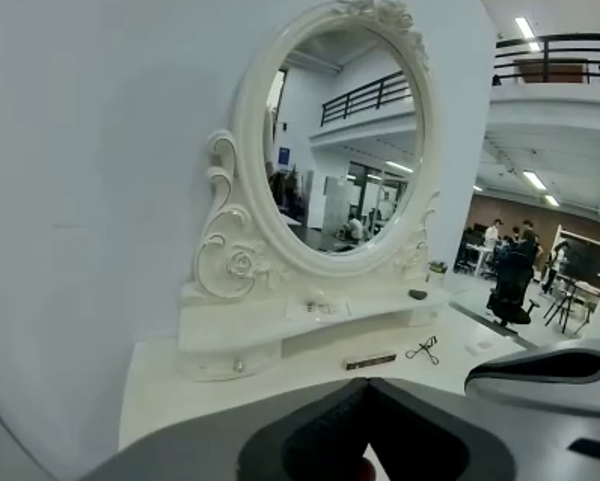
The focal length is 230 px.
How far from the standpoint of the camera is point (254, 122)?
41.1 centimetres

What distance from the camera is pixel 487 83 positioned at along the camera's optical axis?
67.3cm

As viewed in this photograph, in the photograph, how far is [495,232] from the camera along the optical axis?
3557 mm

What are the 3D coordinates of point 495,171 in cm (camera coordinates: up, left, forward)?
(152.7, -370.8, 336.8)

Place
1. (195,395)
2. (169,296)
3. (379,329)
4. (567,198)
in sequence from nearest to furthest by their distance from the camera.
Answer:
(195,395), (169,296), (379,329), (567,198)

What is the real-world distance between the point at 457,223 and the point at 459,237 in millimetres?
72

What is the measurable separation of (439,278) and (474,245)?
4709 millimetres

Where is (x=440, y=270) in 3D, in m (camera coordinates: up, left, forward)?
(-0.100, -0.489, 0.688)

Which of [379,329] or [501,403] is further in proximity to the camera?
[379,329]

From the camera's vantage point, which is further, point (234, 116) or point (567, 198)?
point (567, 198)

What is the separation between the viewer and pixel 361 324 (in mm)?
593

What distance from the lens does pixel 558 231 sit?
9.335 feet

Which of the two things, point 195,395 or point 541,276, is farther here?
point 541,276

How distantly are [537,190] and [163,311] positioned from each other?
19.271ft

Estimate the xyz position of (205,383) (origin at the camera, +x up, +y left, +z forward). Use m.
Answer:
(-0.249, 0.183, 0.370)

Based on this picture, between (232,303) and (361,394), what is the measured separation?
1.423 feet

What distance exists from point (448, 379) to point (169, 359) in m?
0.590

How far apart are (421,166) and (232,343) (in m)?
0.650

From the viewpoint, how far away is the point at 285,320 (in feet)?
1.429

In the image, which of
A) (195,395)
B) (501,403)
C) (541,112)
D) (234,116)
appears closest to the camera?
(501,403)

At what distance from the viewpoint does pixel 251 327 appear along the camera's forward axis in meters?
0.406

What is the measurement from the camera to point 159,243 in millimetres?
442

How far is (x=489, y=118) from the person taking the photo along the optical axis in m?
2.095
